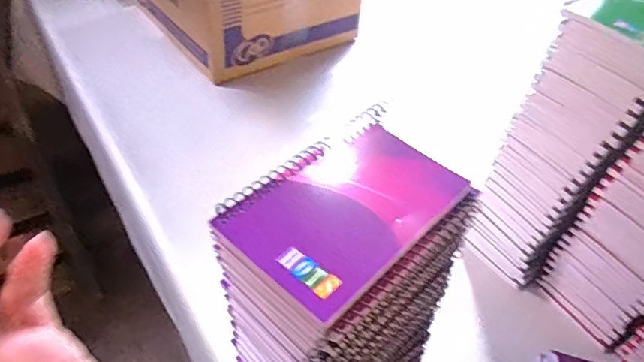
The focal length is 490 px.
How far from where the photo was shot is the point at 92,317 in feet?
4.346

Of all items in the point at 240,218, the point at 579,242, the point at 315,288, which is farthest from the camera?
the point at 579,242

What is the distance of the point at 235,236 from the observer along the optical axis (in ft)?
0.815

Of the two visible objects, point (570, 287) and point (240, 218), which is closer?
point (240, 218)

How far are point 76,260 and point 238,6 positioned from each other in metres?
0.940

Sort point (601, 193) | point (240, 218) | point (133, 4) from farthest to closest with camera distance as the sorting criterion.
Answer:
point (133, 4), point (601, 193), point (240, 218)

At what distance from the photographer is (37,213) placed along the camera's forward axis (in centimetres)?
119.9

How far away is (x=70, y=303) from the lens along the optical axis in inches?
51.39

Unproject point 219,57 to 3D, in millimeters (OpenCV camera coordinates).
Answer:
(-144, -174, 697)

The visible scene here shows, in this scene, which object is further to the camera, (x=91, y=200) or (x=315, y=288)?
(x=91, y=200)

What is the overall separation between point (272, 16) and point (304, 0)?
5.6 centimetres

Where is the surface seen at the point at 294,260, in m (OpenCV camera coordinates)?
(-0.013, 0.038, 0.239)

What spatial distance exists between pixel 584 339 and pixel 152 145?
57.0 centimetres

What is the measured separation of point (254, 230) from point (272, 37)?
21.52 inches

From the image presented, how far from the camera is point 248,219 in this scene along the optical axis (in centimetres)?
25.3

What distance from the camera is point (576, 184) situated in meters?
0.433

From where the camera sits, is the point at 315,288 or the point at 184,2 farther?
the point at 184,2

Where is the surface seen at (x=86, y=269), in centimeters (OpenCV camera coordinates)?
(-62.7, 23.7, 131.8)

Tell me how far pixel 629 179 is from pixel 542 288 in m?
0.173

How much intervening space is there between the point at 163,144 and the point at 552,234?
497 millimetres

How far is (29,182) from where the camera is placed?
3.836 ft

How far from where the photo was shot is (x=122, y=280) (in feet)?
4.431

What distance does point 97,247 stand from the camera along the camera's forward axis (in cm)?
131.8
